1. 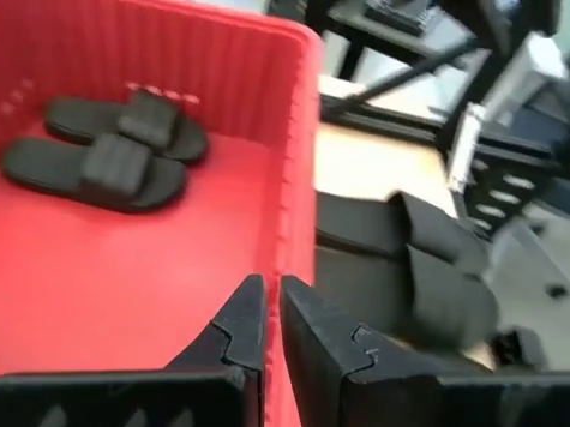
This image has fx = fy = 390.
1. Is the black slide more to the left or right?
left
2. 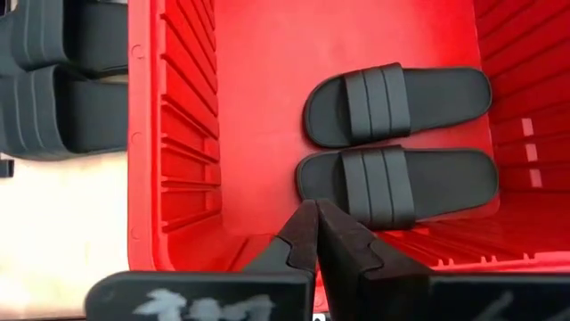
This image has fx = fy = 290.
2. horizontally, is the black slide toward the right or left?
right
